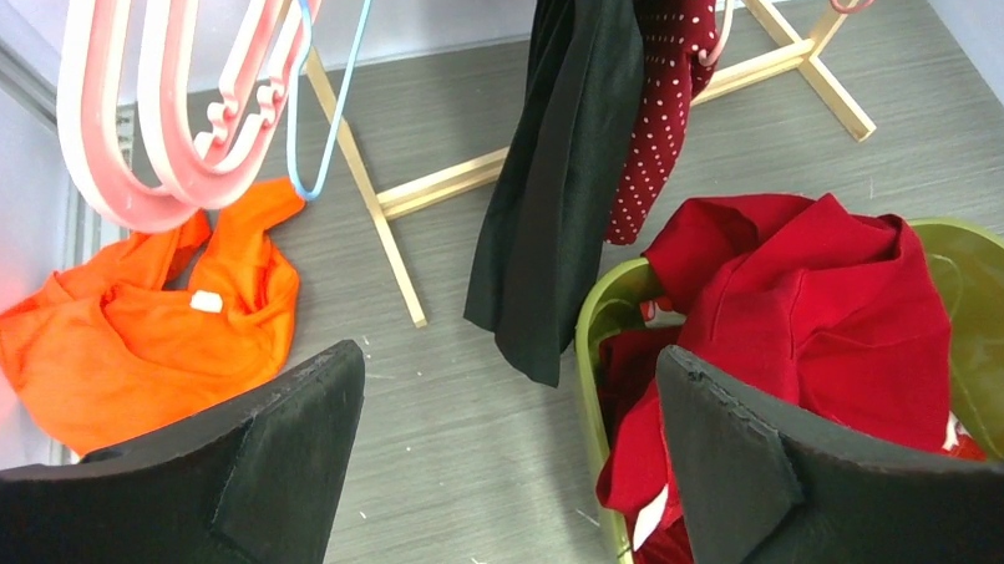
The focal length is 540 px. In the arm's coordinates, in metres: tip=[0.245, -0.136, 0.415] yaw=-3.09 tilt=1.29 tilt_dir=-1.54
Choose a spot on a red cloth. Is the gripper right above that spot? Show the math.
Red cloth: at (795, 278)
Where the gripper would land: (493, 455)
Error right in the picture ≈ 0.184 m
Error up in the picture ≈ 0.085 m
Picture right, in the arm's axes = (cos(yaw), sin(yaw)) = (cos(-3.09), sin(-3.09)) = (-0.999, -0.052)
Picture up, in the arm's axes = (-sin(yaw), cos(yaw)) = (0.052, -0.999)
Move = error right × picture right + error up × picture up = 0.184 × (-0.999, -0.052) + 0.085 × (0.052, -0.999) = (-0.179, -0.094) m
Target = tip + move = (0.245, -0.136) + (-0.179, -0.094) = (0.066, -0.230) m
Distance to move = √((-0.179)² + (-0.094)²) = 0.202 m
Lined up (within 0.02 m)? 0.202 ≥ 0.02, so no
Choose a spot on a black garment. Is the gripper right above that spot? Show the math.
Black garment: at (535, 270)
Where the gripper would land: (493, 455)
Error right in the picture ≈ 0.022 m
Error up in the picture ≈ 0.088 m
Picture right, in the arm's axes = (cos(yaw), sin(yaw)) = (cos(-3.09), sin(-3.09)) = (-0.999, -0.052)
Picture up, in the arm's axes = (-sin(yaw), cos(yaw)) = (0.052, -0.999)
Move = error right × picture right + error up × picture up = 0.022 × (-0.999, -0.052) + 0.088 × (0.052, -0.999) = (-0.017, -0.089) m
Target = tip + move = (0.245, -0.136) + (-0.017, -0.089) = (0.228, -0.225) m
Distance to move = √((-0.017)² + (-0.089)²) = 0.091 m
Lined up (within 0.02 m)? 0.091 ≥ 0.02, so no
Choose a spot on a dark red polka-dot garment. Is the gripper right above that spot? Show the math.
Dark red polka-dot garment: at (655, 152)
Where the gripper would land: (493, 455)
Error right in the picture ≈ 0.106 m
Error up in the picture ≈ 0.178 m
Picture right, in the arm's axes = (cos(yaw), sin(yaw)) = (cos(-3.09), sin(-3.09)) = (-0.999, -0.052)
Picture up, in the arm's axes = (-sin(yaw), cos(yaw)) = (0.052, -0.999)
Move = error right × picture right + error up × picture up = 0.106 × (-0.999, -0.052) + 0.178 × (0.052, -0.999) = (-0.097, -0.183) m
Target = tip + move = (0.245, -0.136) + (-0.097, -0.183) = (0.148, -0.319) m
Distance to move = √((-0.097)² + (-0.183)²) = 0.207 m
Lined up (within 0.02 m)? 0.207 ≥ 0.02, so no
